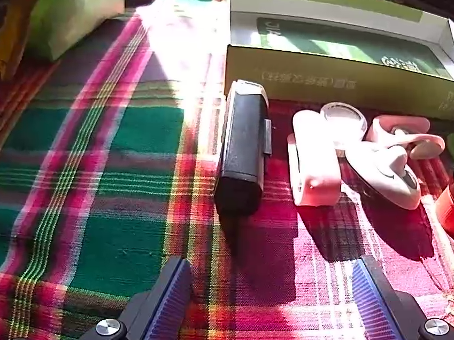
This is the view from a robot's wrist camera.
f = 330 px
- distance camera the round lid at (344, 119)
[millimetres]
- Somewhere near 175 mm.
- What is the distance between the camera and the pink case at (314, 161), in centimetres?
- I'd say 14.2 cm.
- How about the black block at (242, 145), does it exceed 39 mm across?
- No
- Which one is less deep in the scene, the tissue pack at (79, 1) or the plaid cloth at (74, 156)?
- The plaid cloth, it seems.
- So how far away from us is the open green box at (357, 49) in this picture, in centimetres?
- 26.6 cm or so.
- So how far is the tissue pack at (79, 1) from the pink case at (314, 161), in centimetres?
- approx 22.3 cm
